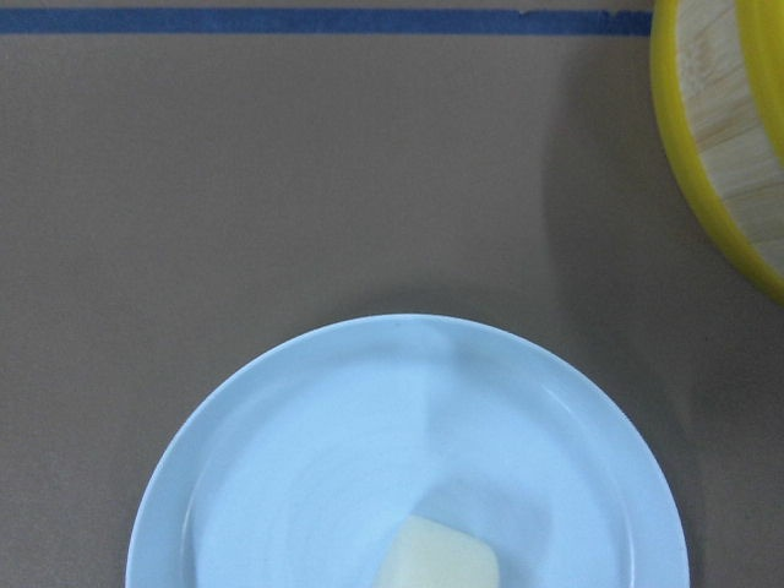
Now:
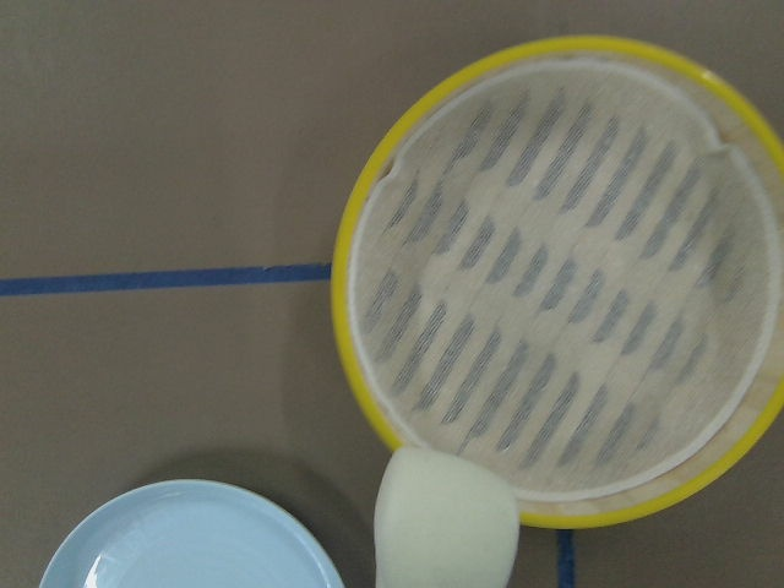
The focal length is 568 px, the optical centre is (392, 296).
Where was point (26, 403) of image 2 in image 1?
[122, 200]
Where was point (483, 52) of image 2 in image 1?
out of view
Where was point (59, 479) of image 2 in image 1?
[170, 326]
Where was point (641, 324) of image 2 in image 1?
out of view
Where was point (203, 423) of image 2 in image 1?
[416, 243]
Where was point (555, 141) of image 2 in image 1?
out of view
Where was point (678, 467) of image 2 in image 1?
out of view
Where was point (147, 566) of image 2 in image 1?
[314, 470]
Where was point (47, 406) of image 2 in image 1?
[157, 205]
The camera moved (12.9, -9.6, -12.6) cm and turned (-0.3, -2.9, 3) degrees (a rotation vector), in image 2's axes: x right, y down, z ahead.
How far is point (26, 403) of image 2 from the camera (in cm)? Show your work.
In image 1: (122, 200)
Lens distortion: small
With the camera's turn undone = (122, 200) rotated by (0.3, 2.9, -3) degrees = (152, 212)
Parallax in y = 212 − 403 = -191 px
Pixels from centre = 212 − 296 = -84 px
Depth = (focal length × move down − pixels from centre × move ahead) / parallax = (568 × (-9.6) − (-84) × (-12.6)) / (-191) = (-5452.8 − 1058.4) / (-191) = -6511.2 / (-191) = 34.1 cm
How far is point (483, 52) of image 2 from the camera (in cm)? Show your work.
In image 1: out of view, so can't triangulate
Depth ≈ 32.3 cm
